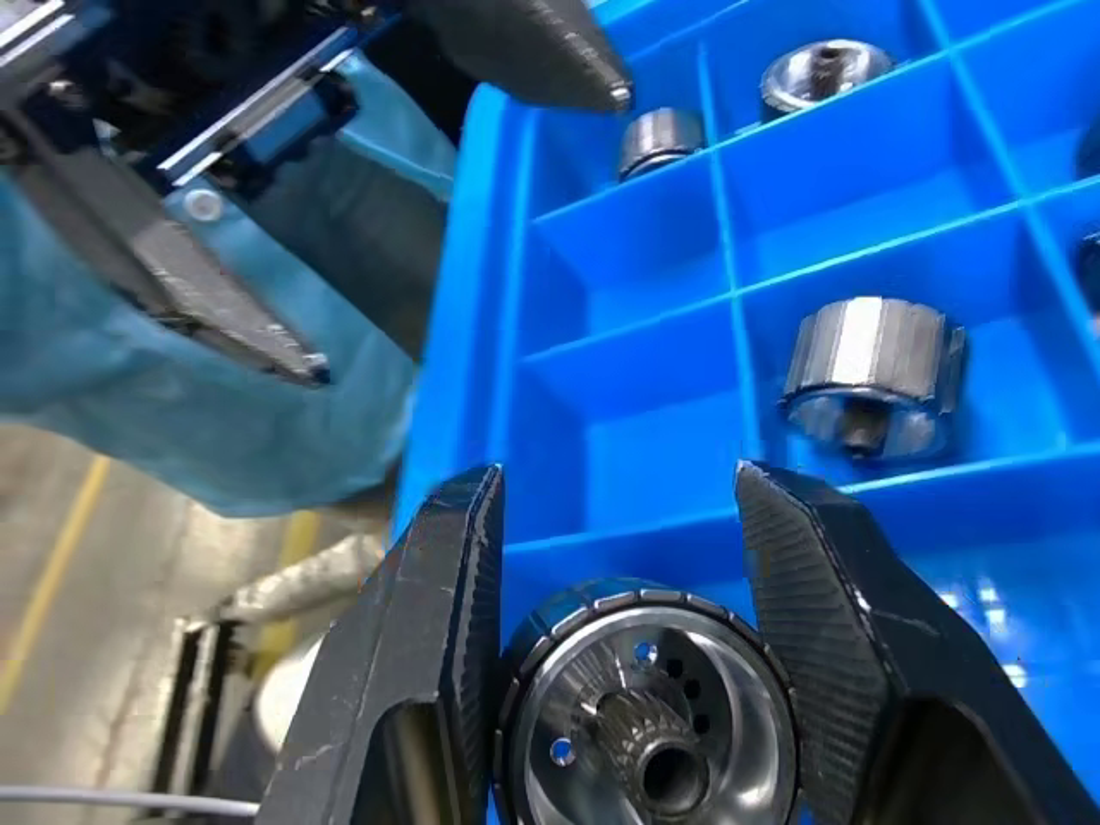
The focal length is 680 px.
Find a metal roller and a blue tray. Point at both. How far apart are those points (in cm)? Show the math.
Metal roller: pixel (647, 712), depth ≈ 7.2 cm
Blue tray: pixel (568, 361), depth ≈ 16.6 cm
Gap in the image plane ≈ 4.6 cm
Depth gap = 16.6 - 7.2 = 9.4 cm
Distance = √(gap in the image plane² + depth gap²) = √(4.6² + 9.4²) = 10.5 cm
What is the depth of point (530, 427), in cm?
16.4
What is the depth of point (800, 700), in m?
0.076
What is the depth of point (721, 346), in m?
0.157
